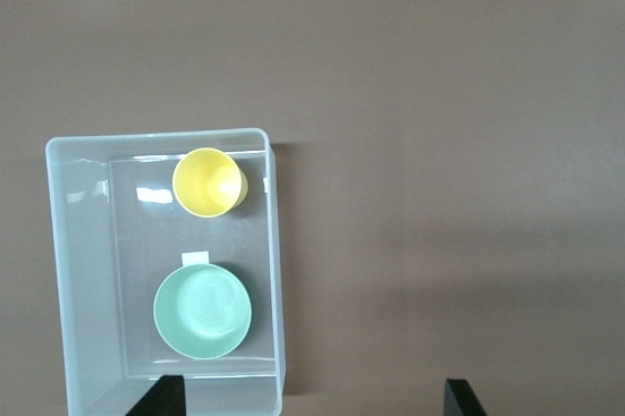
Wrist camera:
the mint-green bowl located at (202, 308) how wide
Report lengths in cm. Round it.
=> ~12 cm.
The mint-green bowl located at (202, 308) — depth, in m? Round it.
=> ~0.58 m.
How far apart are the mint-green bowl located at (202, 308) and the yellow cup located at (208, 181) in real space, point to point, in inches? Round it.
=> ~7 in.
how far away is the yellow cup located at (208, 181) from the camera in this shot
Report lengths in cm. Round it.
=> ~57 cm.
